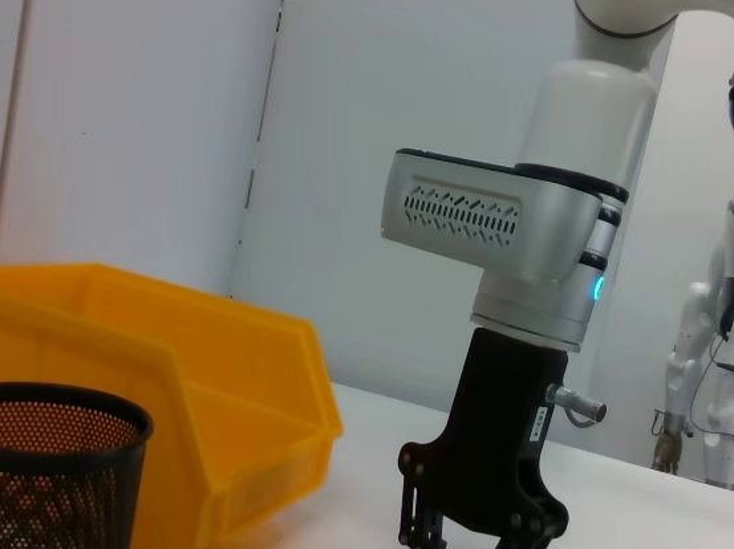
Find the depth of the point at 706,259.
Around 244.7 cm
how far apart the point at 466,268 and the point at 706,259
Around 185.6 cm
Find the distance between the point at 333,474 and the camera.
Around 59.6 cm
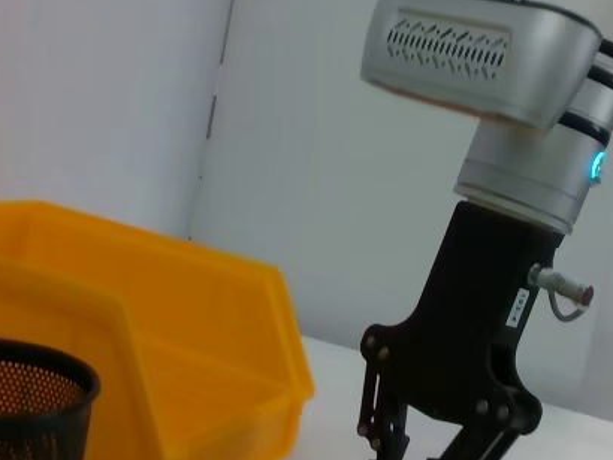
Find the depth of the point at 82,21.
Around 64.4 cm
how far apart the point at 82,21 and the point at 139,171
Around 16.9 cm
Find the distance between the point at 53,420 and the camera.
Around 30.1 cm
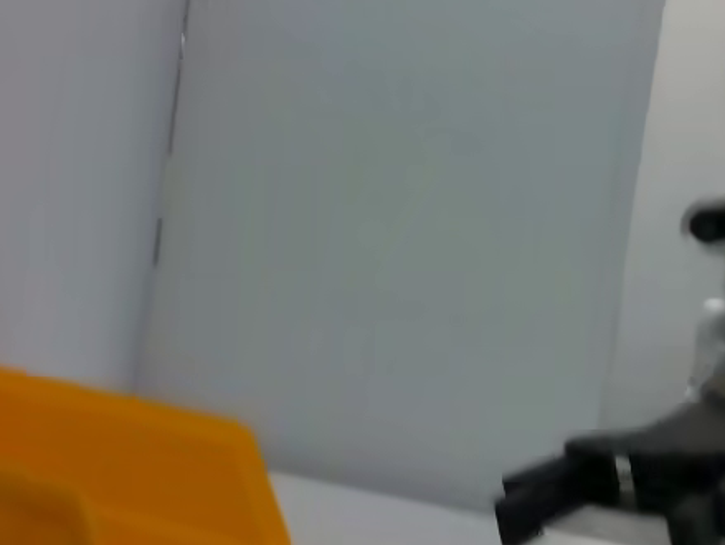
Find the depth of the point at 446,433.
Around 84.2 cm
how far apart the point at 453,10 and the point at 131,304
Around 36.8 cm
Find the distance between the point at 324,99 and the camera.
Around 85.5 cm
